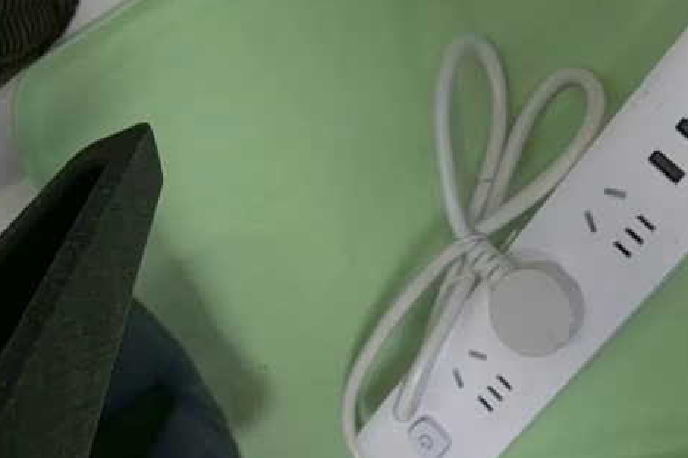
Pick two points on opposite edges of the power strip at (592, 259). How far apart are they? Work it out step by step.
True size ≈ 4.8 cm
Edges: (538, 210), (640, 303)
Size in the image = √((640 − 538)² + (303 − 210)²) = 138 px
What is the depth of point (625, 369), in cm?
36.8
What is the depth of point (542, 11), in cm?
35.8
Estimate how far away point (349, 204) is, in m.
0.41
